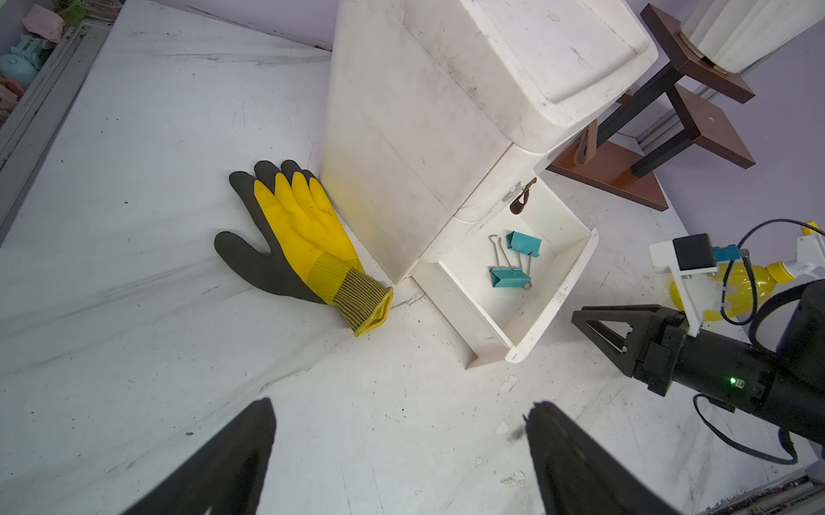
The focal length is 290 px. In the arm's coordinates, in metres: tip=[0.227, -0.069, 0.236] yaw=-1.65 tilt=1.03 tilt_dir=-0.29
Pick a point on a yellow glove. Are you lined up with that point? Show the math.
Yellow glove: at (319, 251)
Going straight down, the gripper lands at: (329, 428)
Offset right in the image ≈ -0.036 m
Offset up in the image ≈ 0.159 m
Image right, in the arm's axes = (cos(yaw), sin(yaw)) = (cos(-1.65), sin(-1.65)) = (-0.079, -0.997)
Image up, in the arm's axes = (-sin(yaw), cos(yaw)) = (0.997, -0.079)
Move = offset right × image right + offset up × image up = -0.036 × (-0.079, -0.997) + 0.159 × (0.997, -0.079) = (0.161, 0.023) m
Target = tip + move = (0.227, -0.069) + (0.161, 0.023) = (0.388, -0.046) m
Distance to move = √(0.161² + 0.023²) = 0.163 m
Lined up (within 0.02 m)? 0.163 ≥ 0.02, so no
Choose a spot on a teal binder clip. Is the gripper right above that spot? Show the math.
Teal binder clip: at (508, 277)
Going straight down, the gripper lands at: (329, 428)
Offset right in the image ≈ 0.231 m
Offset up in the image ≈ 0.179 m
Image right, in the arm's axes = (cos(yaw), sin(yaw)) = (cos(-1.65), sin(-1.65)) = (-0.079, -0.997)
Image up, in the arm's axes = (-sin(yaw), cos(yaw)) = (0.997, -0.079)
Move = offset right × image right + offset up × image up = 0.231 × (-0.079, -0.997) + 0.179 × (0.997, -0.079) = (0.160, -0.244) m
Target = tip + move = (0.227, -0.069) + (0.160, -0.244) = (0.387, -0.313) m
Distance to move = √(0.160² + (-0.244)²) = 0.292 m
Lined up (within 0.02 m)? 0.292 ≥ 0.02, so no
